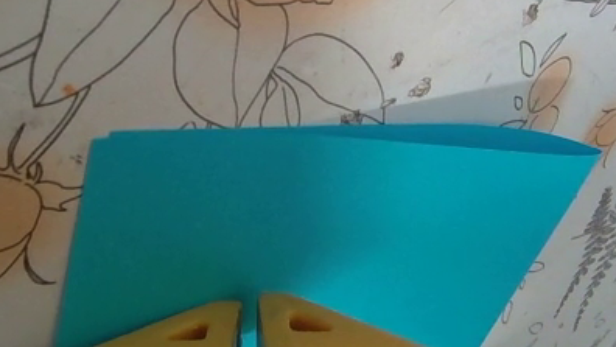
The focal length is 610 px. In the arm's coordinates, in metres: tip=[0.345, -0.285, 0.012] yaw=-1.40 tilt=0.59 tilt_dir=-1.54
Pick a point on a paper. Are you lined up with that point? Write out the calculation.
Paper: pixel (406, 229)
Where the gripper would land: (241, 318)
Gap right in the picture ≈ 0.030 m
Gap up in the picture ≈ 0.007 m
Picture right, in the arm's axes = (cos(yaw), sin(yaw)) = (cos(-1.40), sin(-1.40)) = (0.170, -0.985)
Picture up, in the arm's axes = (-sin(yaw), cos(yaw)) = (0.985, 0.170)
Move = gap right × picture right + gap up × picture up = 0.030 × (0.170, -0.985) + 0.007 × (0.985, 0.170) = (0.012, -0.028) m
New position = tip + move = (0.345, -0.285) + (0.012, -0.028) = (0.357, -0.313) m
Length of the move = √(0.012² + (-0.028)²) = 0.030 m
Lined up (within 0.02 m)? 0.030 ≥ 0.02, so no
